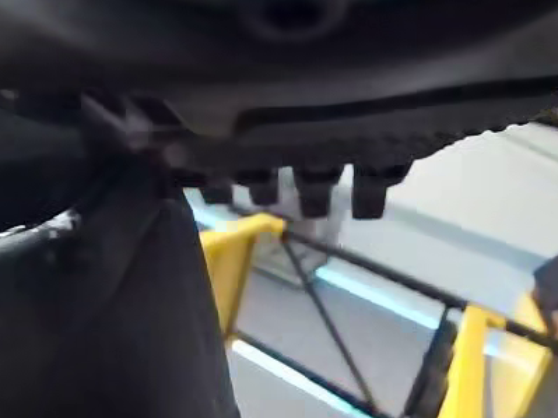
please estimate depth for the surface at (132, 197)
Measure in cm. 6.5 centimetres
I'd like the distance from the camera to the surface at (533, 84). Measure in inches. 2.6 inches
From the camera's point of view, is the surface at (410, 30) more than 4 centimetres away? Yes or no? yes
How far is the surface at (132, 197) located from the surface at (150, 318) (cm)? 2.0 centimetres
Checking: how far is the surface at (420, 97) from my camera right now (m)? 0.066 metres
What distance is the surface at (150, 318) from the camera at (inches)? 2.7 inches
